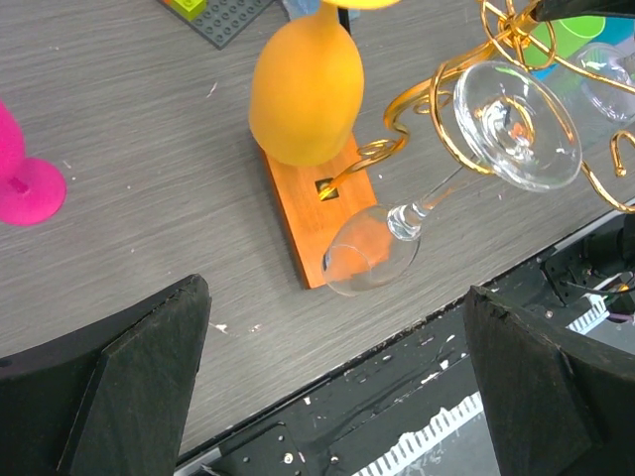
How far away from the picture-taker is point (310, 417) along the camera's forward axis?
1.563 ft

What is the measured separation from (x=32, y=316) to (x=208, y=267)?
175 millimetres

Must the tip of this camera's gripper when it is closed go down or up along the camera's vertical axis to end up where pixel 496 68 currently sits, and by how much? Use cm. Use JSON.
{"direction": "up", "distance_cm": 9.3}

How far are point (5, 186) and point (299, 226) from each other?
30.5 centimetres

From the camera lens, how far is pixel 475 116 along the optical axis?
0.566 feet

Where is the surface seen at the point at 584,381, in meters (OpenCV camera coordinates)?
(0.046, 0.025, 0.070)

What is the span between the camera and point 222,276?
19.45 inches

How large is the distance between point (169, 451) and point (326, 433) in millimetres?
395

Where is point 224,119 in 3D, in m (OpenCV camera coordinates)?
(-0.114, -0.147, 0.542)

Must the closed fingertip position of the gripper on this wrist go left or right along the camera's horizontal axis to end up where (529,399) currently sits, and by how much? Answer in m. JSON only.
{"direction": "right", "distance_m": 0.040}

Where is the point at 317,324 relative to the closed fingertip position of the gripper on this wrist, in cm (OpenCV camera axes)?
(-0.6, 8.3, 35.5)

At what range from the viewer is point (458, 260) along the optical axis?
0.567 metres

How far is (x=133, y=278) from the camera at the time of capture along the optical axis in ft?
1.554

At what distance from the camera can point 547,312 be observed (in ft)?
1.887

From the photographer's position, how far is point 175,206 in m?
0.502

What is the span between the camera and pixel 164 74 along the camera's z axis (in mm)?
538

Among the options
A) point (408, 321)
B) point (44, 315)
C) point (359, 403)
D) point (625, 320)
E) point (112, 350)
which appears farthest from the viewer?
point (625, 320)

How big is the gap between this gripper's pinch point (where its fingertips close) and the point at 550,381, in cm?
7.8

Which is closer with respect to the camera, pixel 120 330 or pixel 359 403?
pixel 120 330

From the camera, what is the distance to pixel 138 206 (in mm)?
492

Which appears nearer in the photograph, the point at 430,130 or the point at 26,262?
the point at 26,262

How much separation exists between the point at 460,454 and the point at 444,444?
0.080 feet

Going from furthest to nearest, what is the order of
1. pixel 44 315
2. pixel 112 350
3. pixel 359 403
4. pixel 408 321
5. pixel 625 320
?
pixel 625 320
pixel 408 321
pixel 359 403
pixel 44 315
pixel 112 350

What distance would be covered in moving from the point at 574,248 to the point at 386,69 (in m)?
0.381

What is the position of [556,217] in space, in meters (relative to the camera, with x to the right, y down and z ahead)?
(0.362, -0.031, 0.623)

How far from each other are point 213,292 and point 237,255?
49mm

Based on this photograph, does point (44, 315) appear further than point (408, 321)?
No
